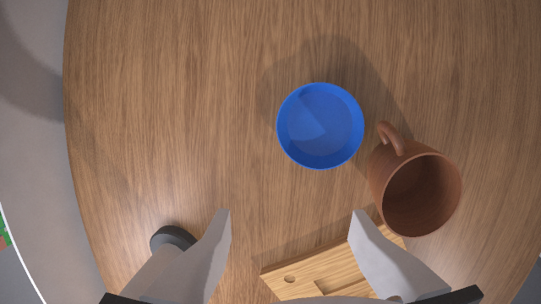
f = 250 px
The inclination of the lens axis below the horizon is 72 deg.
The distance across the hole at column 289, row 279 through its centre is 1.6 cm.
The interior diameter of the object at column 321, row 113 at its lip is 8.7 cm.
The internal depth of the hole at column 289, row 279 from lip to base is 0.4 cm.
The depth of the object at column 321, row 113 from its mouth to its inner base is 2.2 cm.
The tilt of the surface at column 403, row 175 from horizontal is 0 deg.
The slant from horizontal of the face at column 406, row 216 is 88 deg.
